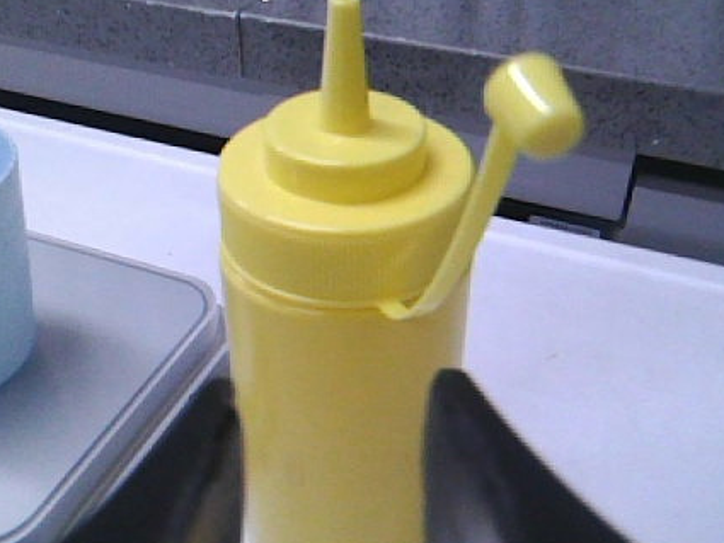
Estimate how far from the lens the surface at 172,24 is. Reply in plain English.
The z-distance from the camera to the surface at 172,24 is 483 mm.
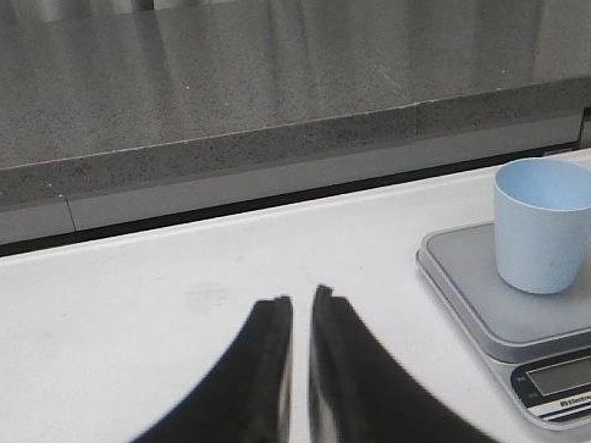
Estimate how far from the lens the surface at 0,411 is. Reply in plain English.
The z-distance from the camera to the surface at 0,411 is 445 mm.
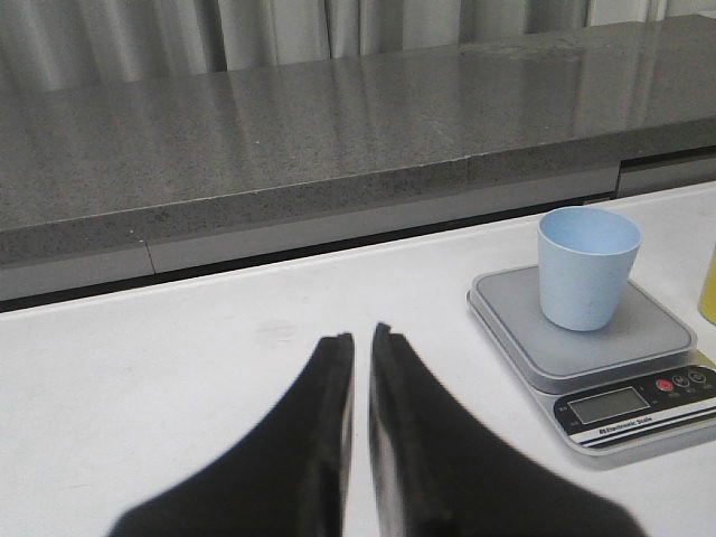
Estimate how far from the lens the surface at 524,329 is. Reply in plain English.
The z-distance from the camera to the surface at 524,329 is 462 mm.
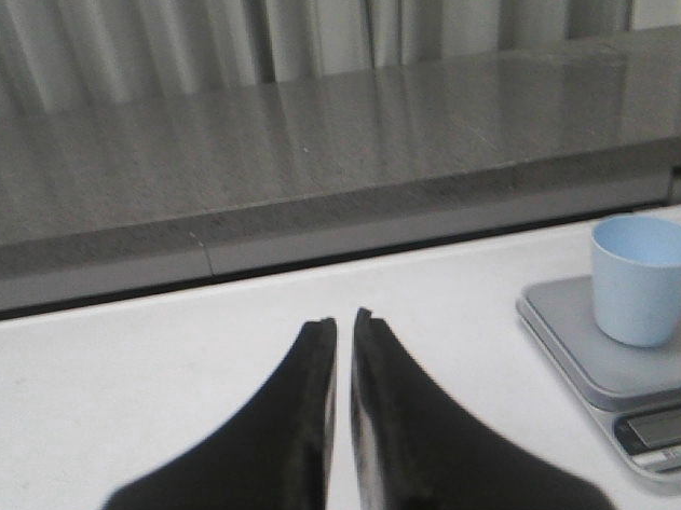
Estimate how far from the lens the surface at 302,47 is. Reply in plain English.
The z-distance from the camera to the surface at 302,47 is 1139 mm.
